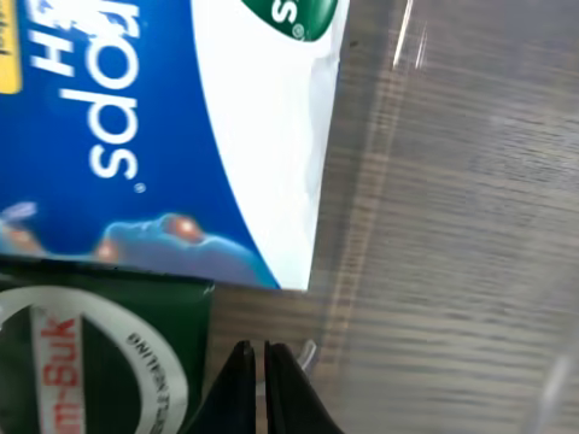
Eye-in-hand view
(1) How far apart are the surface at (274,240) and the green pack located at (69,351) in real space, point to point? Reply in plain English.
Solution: About 5.0 centimetres, straight-line.
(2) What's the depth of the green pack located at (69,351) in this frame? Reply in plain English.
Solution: The camera is 8.0 centimetres from the green pack located at (69,351).
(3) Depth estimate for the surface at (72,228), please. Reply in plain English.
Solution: Roughly 7.0 centimetres.
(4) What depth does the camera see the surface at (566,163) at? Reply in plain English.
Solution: About 11.4 centimetres.
